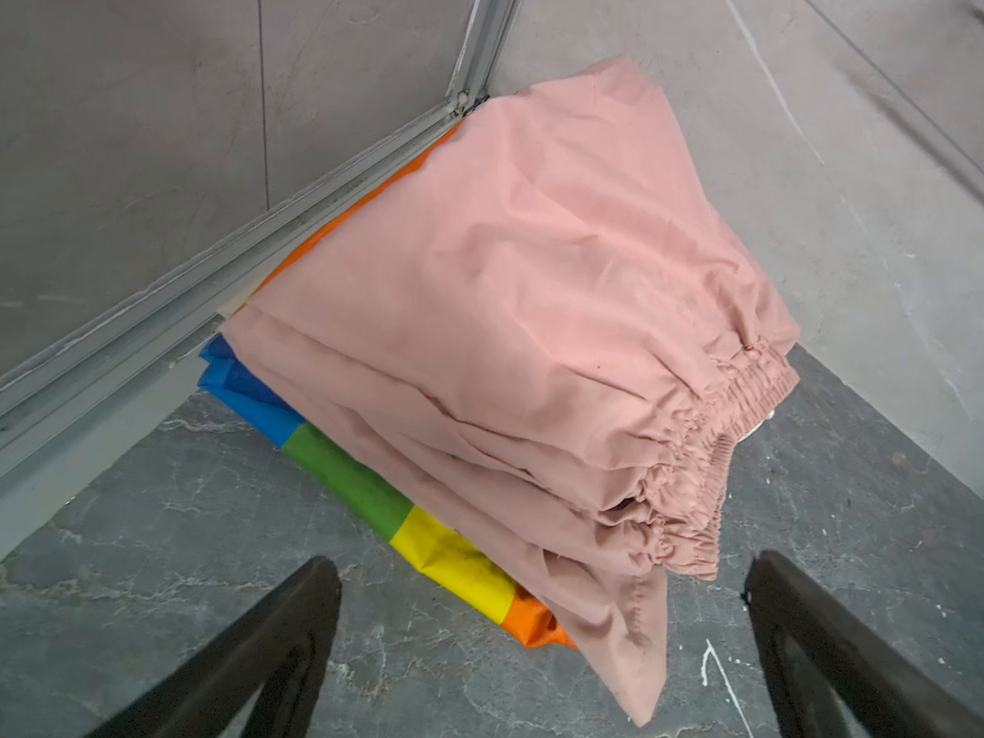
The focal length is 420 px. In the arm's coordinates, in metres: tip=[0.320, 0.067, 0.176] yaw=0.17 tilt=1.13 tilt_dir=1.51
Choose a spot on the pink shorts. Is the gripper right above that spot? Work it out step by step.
Pink shorts: pixel (531, 302)
Spot straight below the gripper: (402, 635)
Error right in the image: about 0.025 m
Error up in the image: about 0.139 m
Image right, in the arm's axes = (cos(yaw), sin(yaw)) = (cos(0.17), sin(0.17)) = (0.986, 0.169)
Image up, in the arm's axes = (-sin(yaw), cos(yaw)) = (-0.169, 0.986)
Move = error right * image right + error up * image up = 0.025 * (0.986, 0.169) + 0.139 * (-0.169, 0.986) = (0.001, 0.141) m
Target = tip + move = (0.320, 0.067) + (0.001, 0.141) = (0.321, 0.208) m
Length of the move = sqrt(0.001^2 + 0.141^2) = 0.141 m
Lined up (within 0.02 m)? 0.141 >= 0.02, so no
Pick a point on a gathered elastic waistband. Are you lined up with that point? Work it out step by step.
Gathered elastic waistband: pixel (712, 458)
Spot straight below the gripper: (402, 635)
Error right in the image: about 0.135 m
Error up in the image: about 0.074 m
Image right, in the arm's axes = (cos(yaw), sin(yaw)) = (cos(0.17), sin(0.17)) = (0.986, 0.169)
Image up, in the arm's axes = (-sin(yaw), cos(yaw)) = (-0.169, 0.986)
Move = error right * image right + error up * image up = 0.135 * (0.986, 0.169) + 0.074 * (-0.169, 0.986) = (0.121, 0.096) m
Target = tip + move = (0.320, 0.067) + (0.121, 0.096) = (0.441, 0.163) m
Length of the move = sqrt(0.121^2 + 0.096^2) = 0.154 m
Lined up (within 0.02 m)? 0.154 >= 0.02, so no
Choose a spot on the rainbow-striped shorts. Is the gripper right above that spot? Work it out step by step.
Rainbow-striped shorts: pixel (349, 475)
Spot straight below the gripper: (402, 635)
Error right in the image: about -0.042 m
Error up in the image: about 0.060 m
Image right, in the arm's axes = (cos(yaw), sin(yaw)) = (cos(0.17), sin(0.17)) = (0.986, 0.169)
Image up, in the arm's axes = (-sin(yaw), cos(yaw)) = (-0.169, 0.986)
Move = error right * image right + error up * image up = -0.042 * (0.986, 0.169) + 0.060 * (-0.169, 0.986) = (-0.052, 0.052) m
Target = tip + move = (0.320, 0.067) + (-0.052, 0.052) = (0.268, 0.119) m
Length of the move = sqrt((-0.052)^2 + 0.052^2) = 0.074 m
Lined up (within 0.02 m)? 0.074 >= 0.02, so no
